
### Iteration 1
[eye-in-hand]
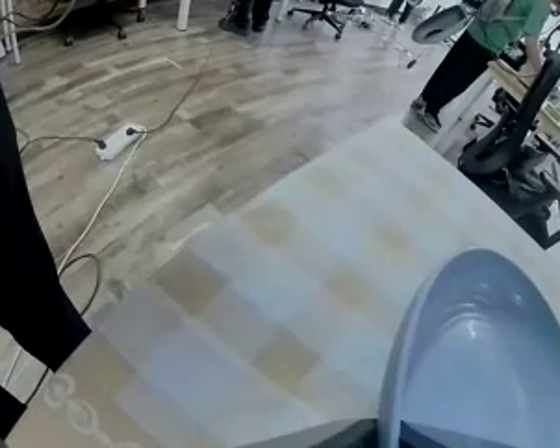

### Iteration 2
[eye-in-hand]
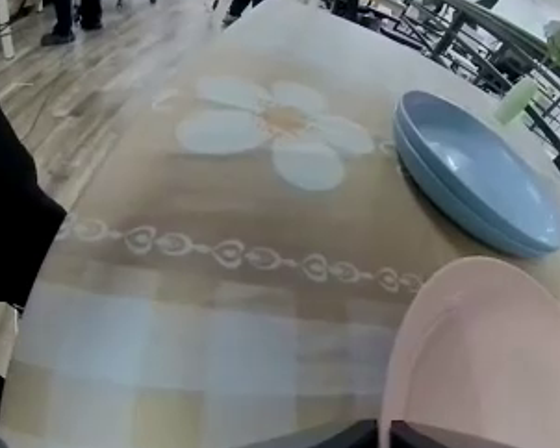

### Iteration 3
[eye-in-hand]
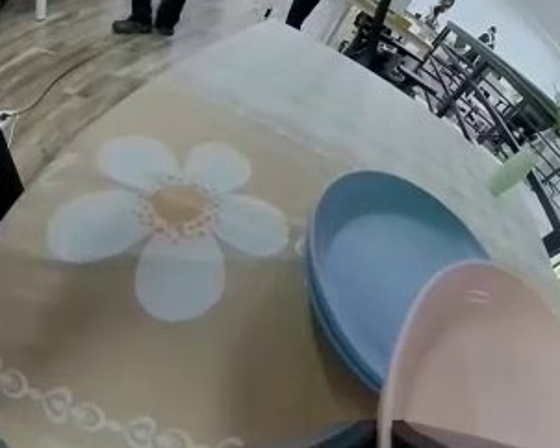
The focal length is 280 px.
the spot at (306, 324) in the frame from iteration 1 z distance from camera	0.152 m.
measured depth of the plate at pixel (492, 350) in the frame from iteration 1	0.119 m.
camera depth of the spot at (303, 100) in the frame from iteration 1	1.872 m.
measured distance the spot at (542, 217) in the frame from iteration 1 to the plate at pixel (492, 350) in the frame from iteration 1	1.368 m.
